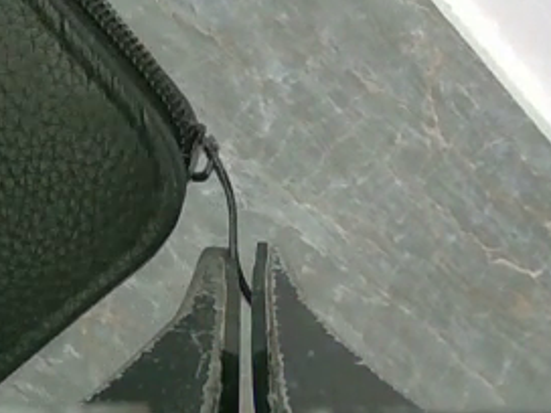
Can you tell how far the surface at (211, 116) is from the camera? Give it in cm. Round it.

54

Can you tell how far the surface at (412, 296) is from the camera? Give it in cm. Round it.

53

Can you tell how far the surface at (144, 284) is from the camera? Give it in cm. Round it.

47

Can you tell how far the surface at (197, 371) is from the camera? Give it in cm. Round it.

9

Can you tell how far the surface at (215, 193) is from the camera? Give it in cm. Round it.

51

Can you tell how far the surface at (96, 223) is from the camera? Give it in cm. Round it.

13

